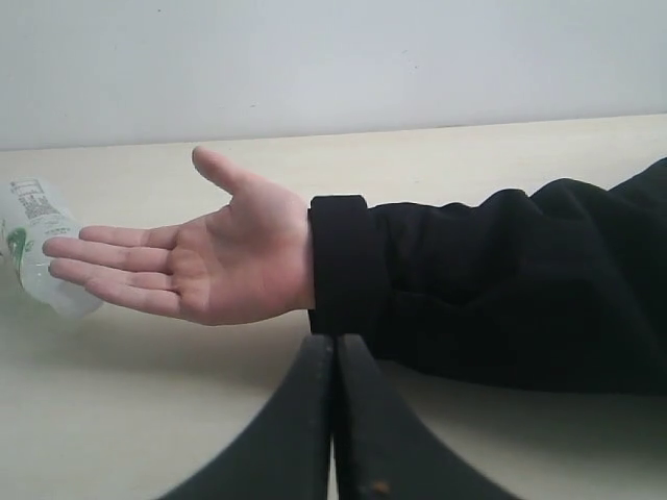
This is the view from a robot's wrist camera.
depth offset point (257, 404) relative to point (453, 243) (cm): 5.3
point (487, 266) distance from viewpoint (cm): 27.1
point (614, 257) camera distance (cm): 25.4
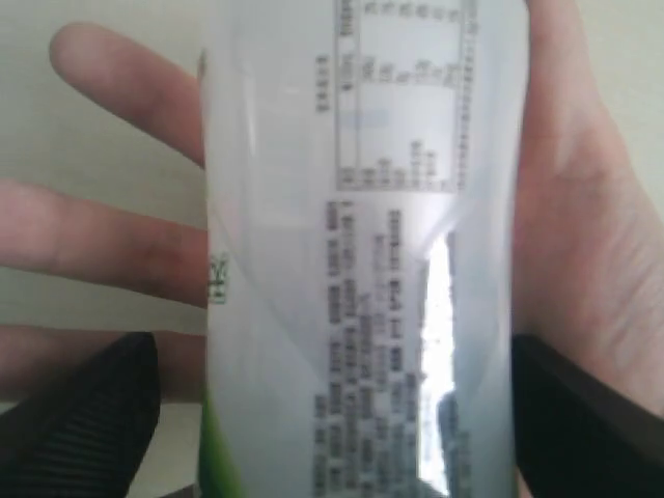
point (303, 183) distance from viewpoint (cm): 7.4
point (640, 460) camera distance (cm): 6.8
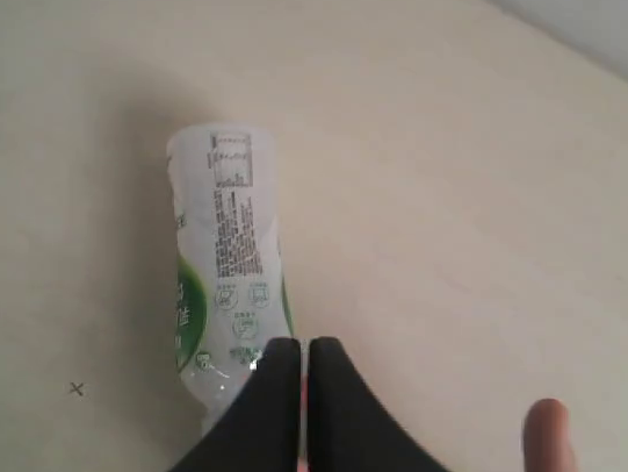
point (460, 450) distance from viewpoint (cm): 33.9
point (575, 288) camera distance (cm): 37.1
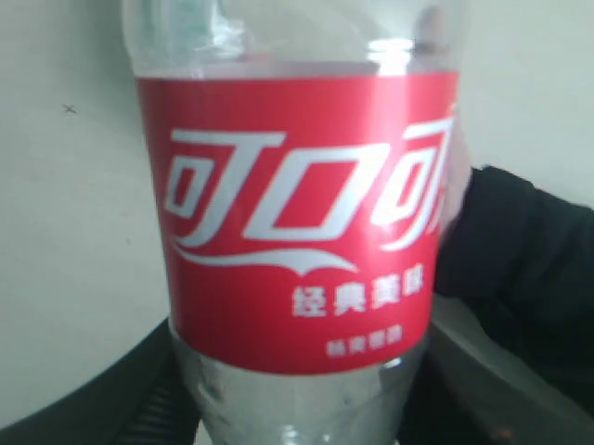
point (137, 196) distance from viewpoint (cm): 34.2
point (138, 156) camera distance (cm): 34.3
